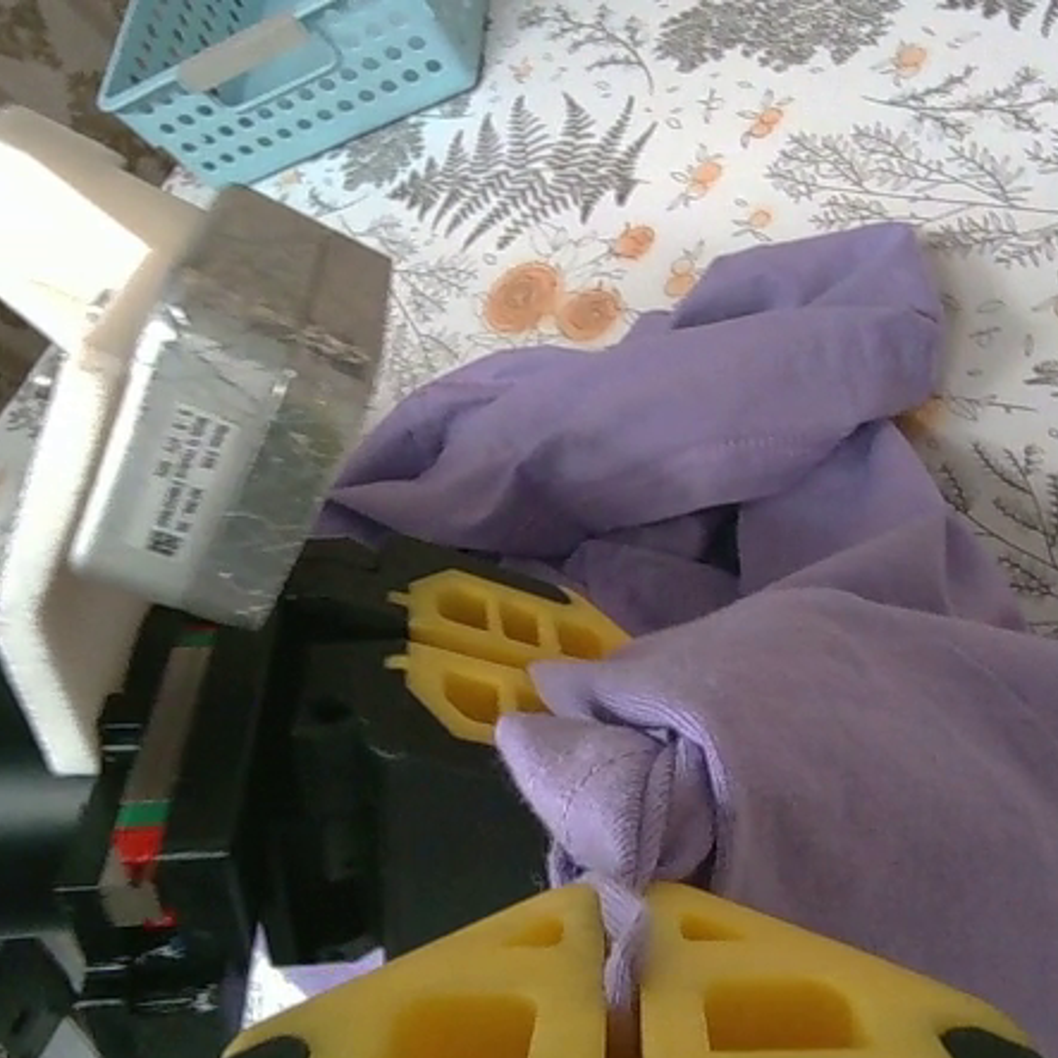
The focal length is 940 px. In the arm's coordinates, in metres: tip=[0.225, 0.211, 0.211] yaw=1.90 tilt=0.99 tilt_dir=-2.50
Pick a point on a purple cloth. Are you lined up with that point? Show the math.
Purple cloth: at (710, 435)
Going straight down, the gripper lands at: (921, 1008)
Gap right in the image ≈ -0.030 m
Gap up in the image ≈ 0.163 m
Image right, in the arm's axes = (cos(yaw), sin(yaw)) = (cos(1.90), sin(1.90)) = (-0.323, 0.946)
Image up, in the arm's axes = (-sin(yaw), cos(yaw)) = (-0.946, -0.323)
Move = gap right × image right + gap up × image up = -0.030 × (-0.323, 0.946) + 0.163 × (-0.946, -0.323) = (-0.145, -0.081) m
New position = tip + move = (0.225, 0.211) + (-0.145, -0.081) = (0.080, 0.130) m
Length of the move = √((-0.145)² + (-0.081)²) = 0.166 m
Lined up (within 0.02 m)? 0.166 ≥ 0.02, so no
